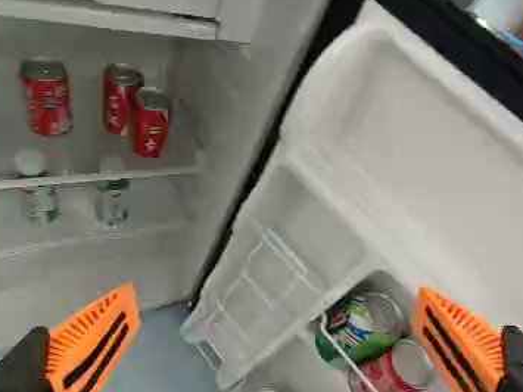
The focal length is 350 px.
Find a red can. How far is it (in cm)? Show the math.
Pixel: (44, 78)
Endpoints: (40, 58), (53, 135)
Apparent span = √((53 − 40)² + (135 − 58)²) = 78 px
Real span ≈ 10.7 cm
Distance from the camera = focal length × real span ÷ apparent span = 350 × 10.7 ÷ 78 = 48.0 cm
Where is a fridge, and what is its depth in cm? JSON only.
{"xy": [361, 142], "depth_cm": 37.7}
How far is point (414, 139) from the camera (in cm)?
33.5
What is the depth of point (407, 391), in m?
0.396
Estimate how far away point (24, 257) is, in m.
0.719
